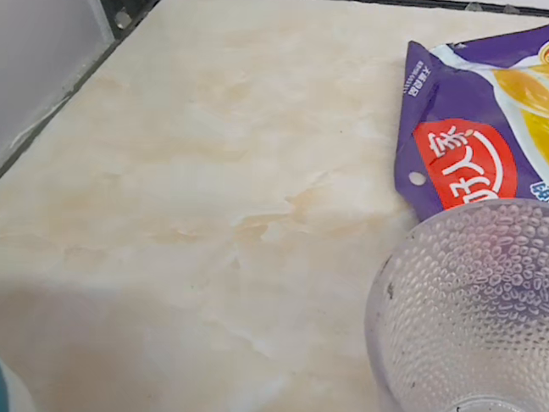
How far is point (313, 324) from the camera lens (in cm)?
22.3

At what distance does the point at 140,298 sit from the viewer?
24.8 cm

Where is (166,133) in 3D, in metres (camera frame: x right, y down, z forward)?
(-0.051, -0.035, 0.324)

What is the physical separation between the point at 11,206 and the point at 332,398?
0.587ft

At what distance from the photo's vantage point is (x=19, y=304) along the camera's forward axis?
25.6 centimetres

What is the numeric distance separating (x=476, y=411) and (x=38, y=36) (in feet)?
1.227

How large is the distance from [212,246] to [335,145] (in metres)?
0.081

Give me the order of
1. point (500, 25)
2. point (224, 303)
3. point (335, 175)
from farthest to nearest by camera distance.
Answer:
point (500, 25) → point (335, 175) → point (224, 303)

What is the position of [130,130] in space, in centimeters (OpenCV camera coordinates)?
(-6.9, -3.6, 33.0)

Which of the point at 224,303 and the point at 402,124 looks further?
the point at 402,124

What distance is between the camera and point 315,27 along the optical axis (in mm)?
382

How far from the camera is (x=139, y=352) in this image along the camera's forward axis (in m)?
0.229

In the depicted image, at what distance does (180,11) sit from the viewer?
0.419 meters

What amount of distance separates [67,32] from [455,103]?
11.55 inches

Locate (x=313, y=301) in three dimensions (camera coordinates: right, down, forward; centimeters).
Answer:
(1.7, 3.6, 23.1)

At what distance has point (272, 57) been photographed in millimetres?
364

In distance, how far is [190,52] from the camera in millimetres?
379

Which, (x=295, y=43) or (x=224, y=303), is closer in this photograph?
(x=224, y=303)

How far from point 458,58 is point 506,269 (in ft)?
0.642

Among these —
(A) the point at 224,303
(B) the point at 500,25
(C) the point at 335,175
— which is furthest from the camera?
(B) the point at 500,25

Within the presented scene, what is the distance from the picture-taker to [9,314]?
0.254 m

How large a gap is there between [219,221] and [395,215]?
0.261ft
